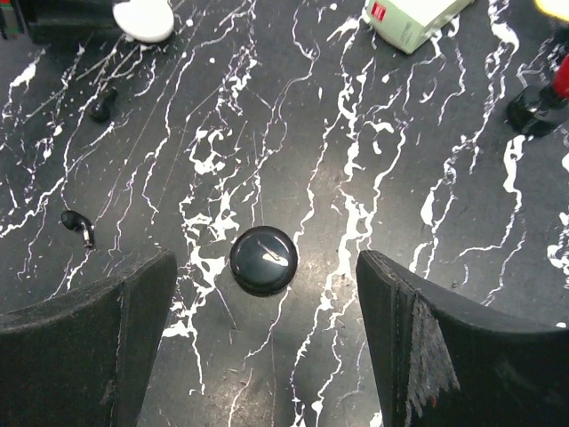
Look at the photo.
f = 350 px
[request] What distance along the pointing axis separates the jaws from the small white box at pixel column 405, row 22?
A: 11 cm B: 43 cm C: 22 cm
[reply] C
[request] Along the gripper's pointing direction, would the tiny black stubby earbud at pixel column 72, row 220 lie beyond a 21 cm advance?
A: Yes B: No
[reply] B
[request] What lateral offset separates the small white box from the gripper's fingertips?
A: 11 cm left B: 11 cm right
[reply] B
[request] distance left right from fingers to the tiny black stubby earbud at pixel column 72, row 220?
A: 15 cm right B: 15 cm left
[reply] B
